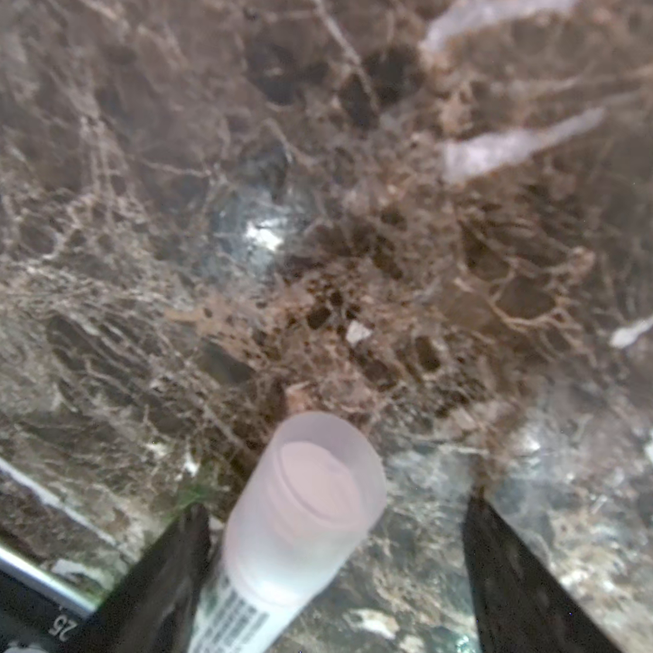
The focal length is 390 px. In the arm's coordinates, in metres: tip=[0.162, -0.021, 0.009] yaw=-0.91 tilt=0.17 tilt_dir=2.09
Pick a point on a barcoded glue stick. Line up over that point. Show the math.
Barcoded glue stick: at (292, 534)
Spot straight below the gripper: (331, 528)
Error right in the picture: about -0.005 m
Error up in the picture: about 0.016 m
Picture right, in the arm's axes = (cos(yaw), sin(yaw)) = (cos(-0.91), sin(-0.91)) = (0.614, -0.790)
Picture up, in the arm's axes = (-sin(yaw), cos(yaw)) = (0.790, 0.614)
Move = error right * picture right + error up * picture up = -0.005 * (0.614, -0.790) + 0.016 * (0.790, 0.614) = (0.010, 0.014) m
Goal = tip + move = (0.162, -0.021) + (0.010, 0.014) = (0.172, -0.007) m
Distance to move = sqrt(0.010^2 + 0.014^2) = 0.017 m
Lined up already (within 0.02 m)? 0.017 < 0.02, so yes
